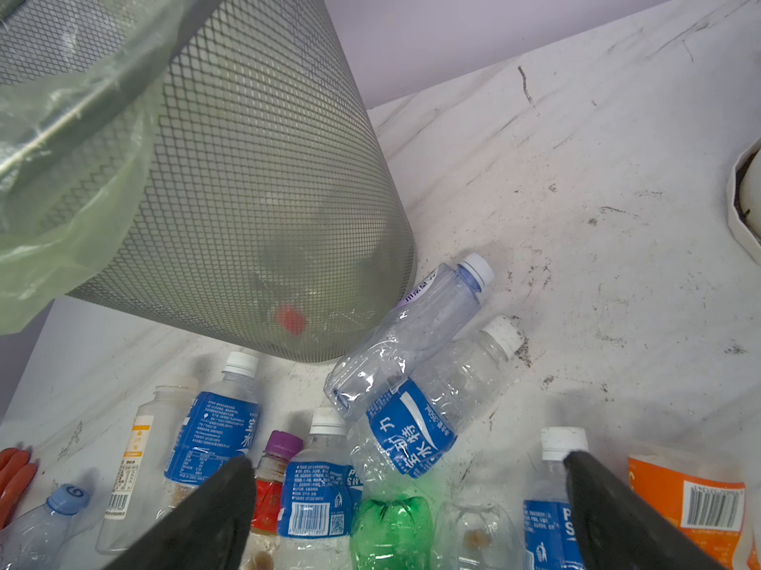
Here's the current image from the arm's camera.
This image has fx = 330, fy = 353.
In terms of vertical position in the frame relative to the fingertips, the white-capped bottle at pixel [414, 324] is further up.
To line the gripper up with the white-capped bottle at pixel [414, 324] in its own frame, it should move 1.1cm right and 7.5cm down.
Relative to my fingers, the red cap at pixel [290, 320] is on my left.
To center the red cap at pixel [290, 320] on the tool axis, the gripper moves 8.4cm left and 4.6cm down.
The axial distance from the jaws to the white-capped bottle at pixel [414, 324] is 18.3cm.
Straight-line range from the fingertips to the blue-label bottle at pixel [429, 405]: 15.6cm.
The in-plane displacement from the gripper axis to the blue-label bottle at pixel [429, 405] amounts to 2.0cm right and 10.0cm down.
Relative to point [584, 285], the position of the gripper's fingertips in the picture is lower.
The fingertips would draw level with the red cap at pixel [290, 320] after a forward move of 14.6cm.
